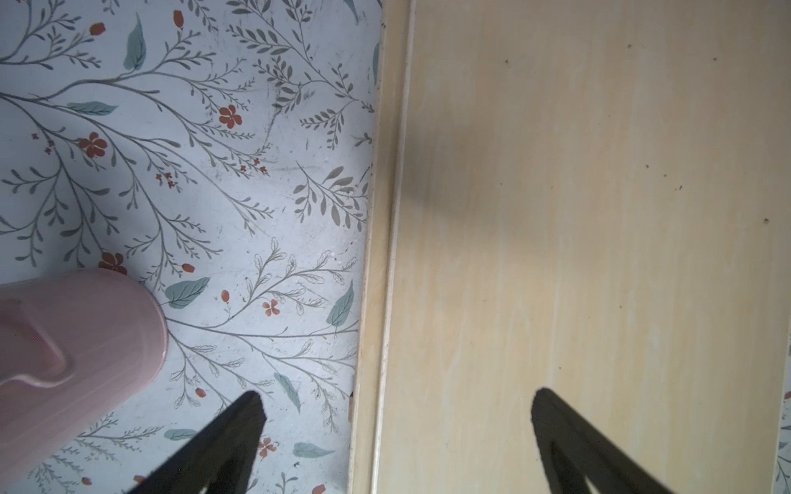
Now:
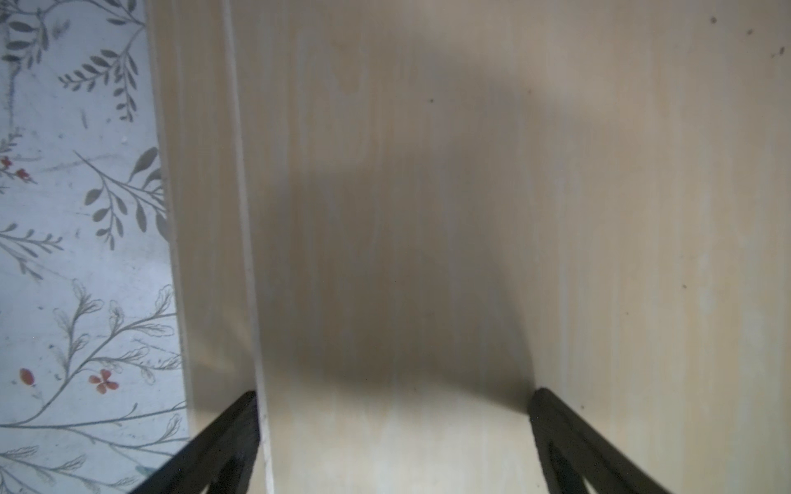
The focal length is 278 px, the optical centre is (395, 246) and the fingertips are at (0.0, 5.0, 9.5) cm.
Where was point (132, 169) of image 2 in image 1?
[326, 176]
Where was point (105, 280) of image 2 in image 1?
[291, 241]
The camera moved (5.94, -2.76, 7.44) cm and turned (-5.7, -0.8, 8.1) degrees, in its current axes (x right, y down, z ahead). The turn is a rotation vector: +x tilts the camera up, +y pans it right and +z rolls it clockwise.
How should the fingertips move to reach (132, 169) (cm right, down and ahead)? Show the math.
Match in image 1: (326, 176)
Lens distortion: small
With the camera's turn undone = (326, 176) rotated by (5.7, 0.8, -8.1) degrees = (317, 157)
Parallax in x = 317 − 132 = 185 px
Pixels from centre = 317 − 395 = -78 px
Depth = (focal length × move right − pixels from centre × move ahead) / parallax = (278 × 5.94 − (-78) × 7.44) / 185 = (1651.32 − (-580.32)) / 185 = 2231.64 / 185 = 12.1 cm
Right of the camera ≈ -11.5 cm
Down from the camera ≈ -3.2 cm
From the fingertips = (right, down, depth) − fingertips = (-11.5, -3.2, 12.1) − (0.0, 5.0, 9.5) = (-11.5, -8.2, 2.6) cm
Is that point where the fingertips would close? no
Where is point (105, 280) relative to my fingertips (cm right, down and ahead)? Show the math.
Match in image 1: (291, 241)
Lens distortion: small
With the camera's turn undone = (291, 241) rotated by (5.7, 0.8, -8.1) degrees = (293, 228)
Parallax in x = 293 − 105 = 188 px
Pixels from centre = 293 − 395 = -102 px
Depth = (focal length × move right − pixels from centre × move ahead) / parallax = (278 × 5.94 − (-102) × 7.44) / 188 = (1651.32 − (-758.88)) / 188 = 2410.2 / 188 = 12.8 cm
Right of the camera = (x − centre x) × depth / focal length = (105 − 395) × 12.8 / 278 = -13.4 cm
Down from the camera = (y − centre y) × depth / focal length = (280 − 246) × 12.8 / 278 = 1.6 cm
From the fingertips = (right, down, depth) − fingertips = (-13.4, 1.6, 12.8) − (0.0, 5.0, 9.5) = (-13.4, -3.4, 3.3) cm
Is that point where the fingertips would close? no
